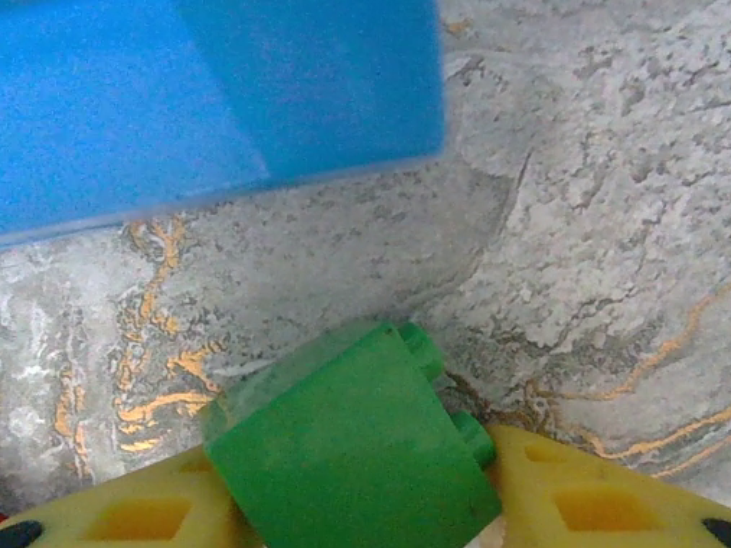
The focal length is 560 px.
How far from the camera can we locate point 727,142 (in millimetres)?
86

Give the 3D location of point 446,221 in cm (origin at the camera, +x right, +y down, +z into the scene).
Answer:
(1.3, -0.9, 9.2)

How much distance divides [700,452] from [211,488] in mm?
78

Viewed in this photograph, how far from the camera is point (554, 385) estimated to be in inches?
3.73

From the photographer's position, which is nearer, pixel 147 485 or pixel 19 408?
pixel 147 485

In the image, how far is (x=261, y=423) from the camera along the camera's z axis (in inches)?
2.92

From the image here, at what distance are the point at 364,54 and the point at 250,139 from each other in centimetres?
2.3

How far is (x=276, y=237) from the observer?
0.311 ft

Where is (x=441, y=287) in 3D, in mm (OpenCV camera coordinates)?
(13, 2, 94)

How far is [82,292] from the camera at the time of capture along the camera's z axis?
0.326 feet

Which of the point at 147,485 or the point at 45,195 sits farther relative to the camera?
the point at 45,195

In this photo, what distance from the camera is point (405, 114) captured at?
0.289ft

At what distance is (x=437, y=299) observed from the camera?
94mm

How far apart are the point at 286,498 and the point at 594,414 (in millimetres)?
53

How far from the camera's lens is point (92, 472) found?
105 millimetres

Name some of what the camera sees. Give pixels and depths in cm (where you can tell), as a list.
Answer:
- green lego (351, 456): 7.7 cm
- blue bin (163, 46)
